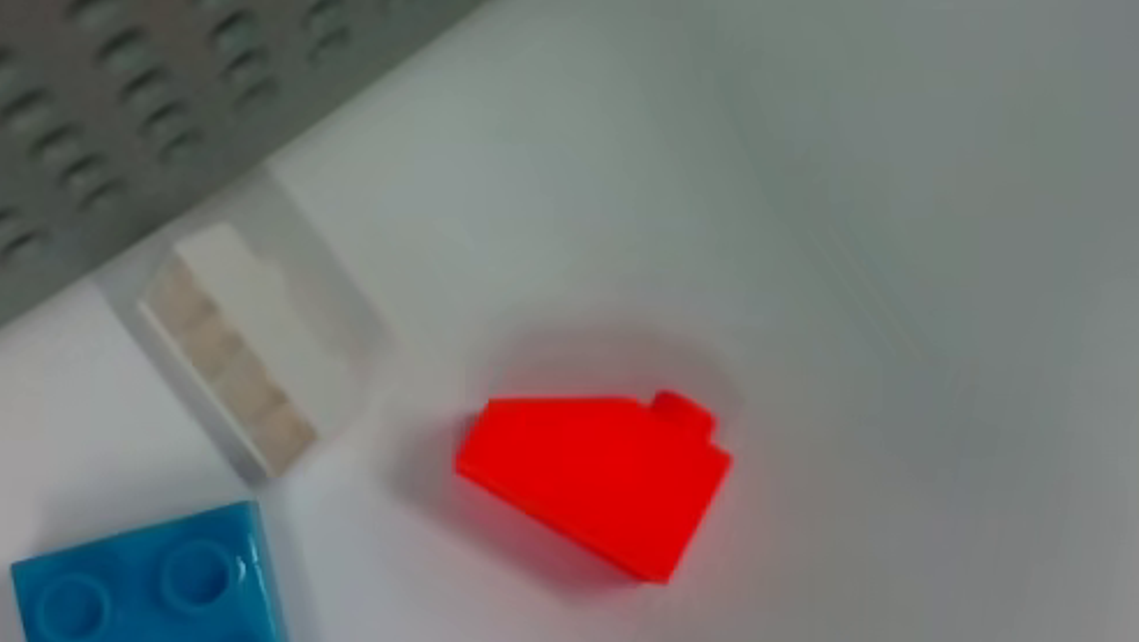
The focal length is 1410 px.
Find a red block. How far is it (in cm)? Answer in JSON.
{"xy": [619, 473], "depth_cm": 17.9}
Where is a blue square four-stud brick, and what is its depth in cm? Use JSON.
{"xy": [156, 640], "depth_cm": 17.9}
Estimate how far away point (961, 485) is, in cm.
19.3
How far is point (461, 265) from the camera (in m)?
0.195
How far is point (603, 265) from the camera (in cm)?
19.6
